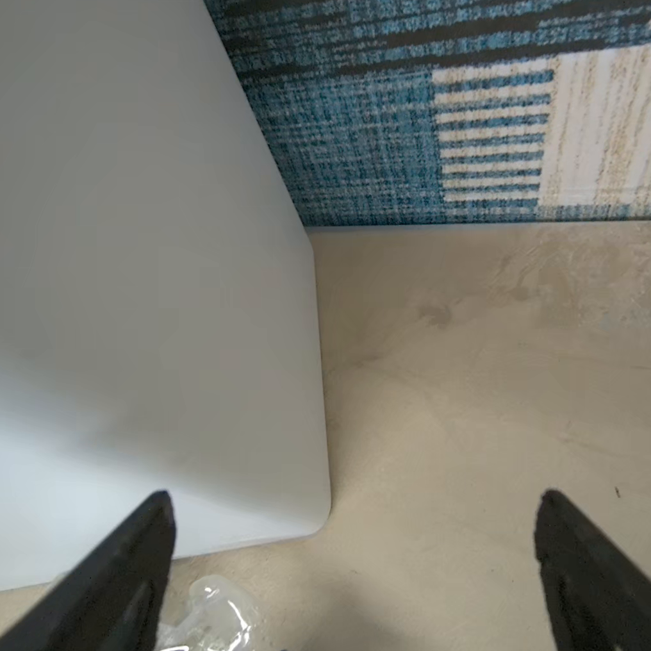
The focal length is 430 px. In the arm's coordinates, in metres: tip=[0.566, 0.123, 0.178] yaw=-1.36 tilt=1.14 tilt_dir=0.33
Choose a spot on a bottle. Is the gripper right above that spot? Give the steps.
Bottle: pixel (220, 636)
Spot straight below the gripper: (430, 584)
Error right in the picture ≈ -0.110 m
Error up in the picture ≈ -0.018 m
Picture right, in the arm's axes = (cos(yaw), sin(yaw)) = (cos(-1.36), sin(-1.36)) = (0.209, -0.978)
Picture up, in the arm's axes = (-sin(yaw), cos(yaw)) = (0.978, 0.209)
Move = error right × picture right + error up × picture up = -0.110 × (0.209, -0.978) + (-0.018) × (0.978, 0.209) = (-0.041, 0.104) m
Target = tip + move = (0.566, 0.123) + (-0.041, 0.104) = (0.525, 0.227) m
Distance to move = √((-0.041)² + 0.104²) = 0.112 m
Lined up (within 0.02 m)? 0.112 ≥ 0.02, so no
